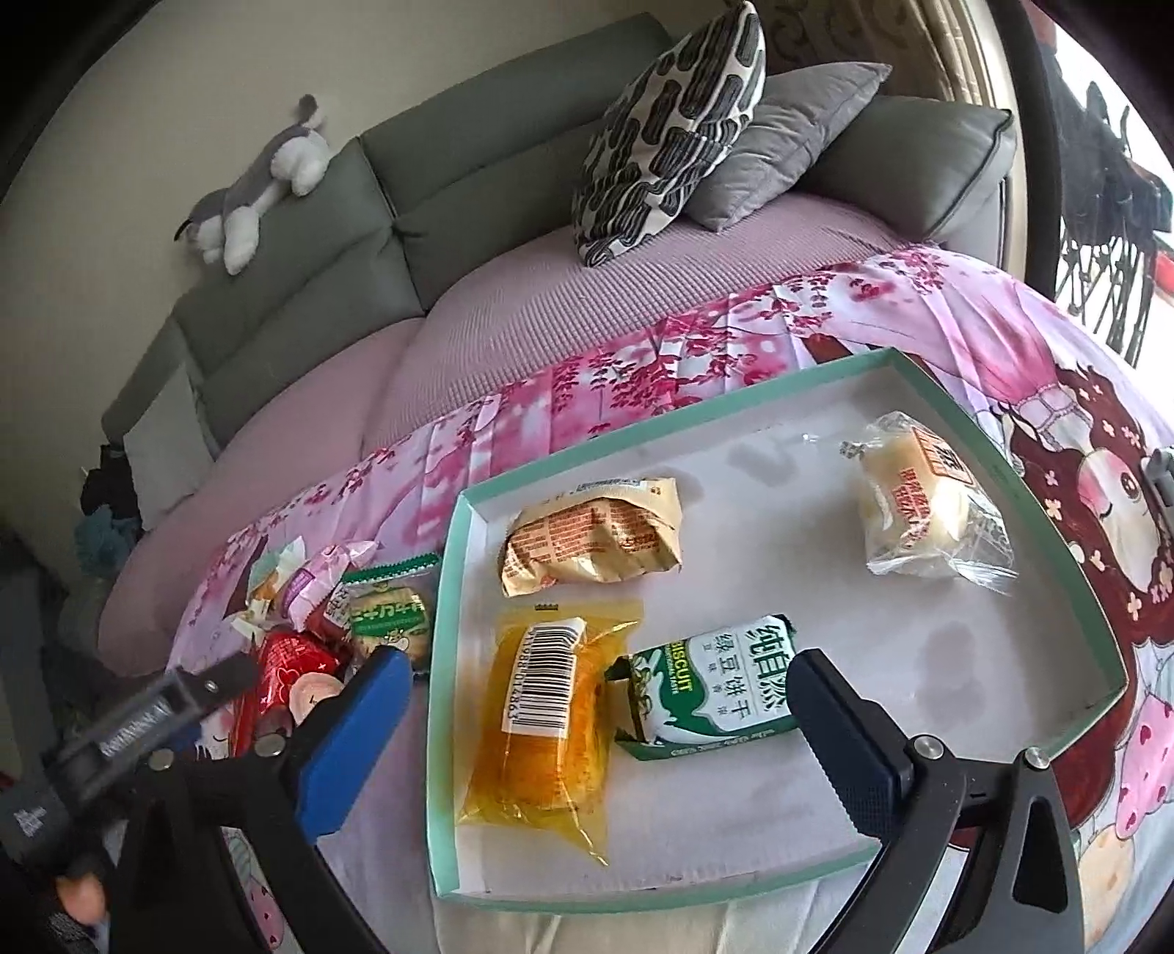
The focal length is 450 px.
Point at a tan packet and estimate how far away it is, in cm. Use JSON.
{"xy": [595, 544], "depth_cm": 21.2}
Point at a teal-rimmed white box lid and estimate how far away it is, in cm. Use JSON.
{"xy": [459, 588], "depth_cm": 24.6}
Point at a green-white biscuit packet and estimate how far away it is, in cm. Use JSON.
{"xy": [705, 683], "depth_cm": 15.3}
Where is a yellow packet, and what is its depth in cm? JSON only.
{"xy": [544, 727], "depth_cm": 14.6}
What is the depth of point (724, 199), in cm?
43.2
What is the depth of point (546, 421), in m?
0.35
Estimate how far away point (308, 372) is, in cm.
89.6
